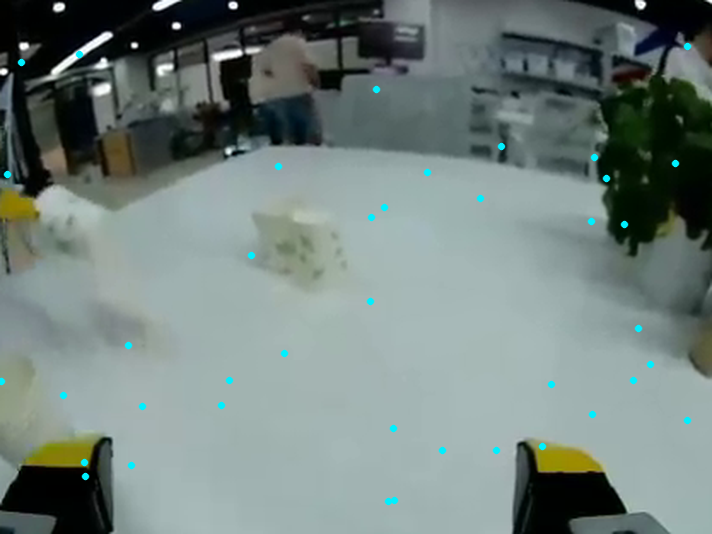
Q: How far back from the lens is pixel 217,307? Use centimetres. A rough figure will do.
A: The distance from the camera to pixel 217,307 is 38 cm.
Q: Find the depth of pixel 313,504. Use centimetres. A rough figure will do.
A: The distance between the lens and pixel 313,504 is 19 cm.
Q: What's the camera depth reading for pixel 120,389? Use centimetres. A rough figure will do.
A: The distance between the camera and pixel 120,389 comes out to 26 cm.
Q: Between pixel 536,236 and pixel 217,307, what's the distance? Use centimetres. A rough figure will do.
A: From pixel 536,236 to pixel 217,307 it is 49 cm.
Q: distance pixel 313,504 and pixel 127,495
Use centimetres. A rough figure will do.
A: Measured point to point, pixel 313,504 and pixel 127,495 are 13 cm apart.
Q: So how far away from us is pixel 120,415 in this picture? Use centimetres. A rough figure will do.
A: The camera is separated from pixel 120,415 by 24 cm.
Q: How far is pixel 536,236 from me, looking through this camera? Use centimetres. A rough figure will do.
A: The camera sees pixel 536,236 at a depth of 54 cm.
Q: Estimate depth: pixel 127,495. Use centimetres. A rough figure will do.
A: Pixel 127,495 has a depth from the camera of 18 cm.
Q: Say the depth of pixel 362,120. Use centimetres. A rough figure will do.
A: The distance between the camera and pixel 362,120 comes out to 113 cm.
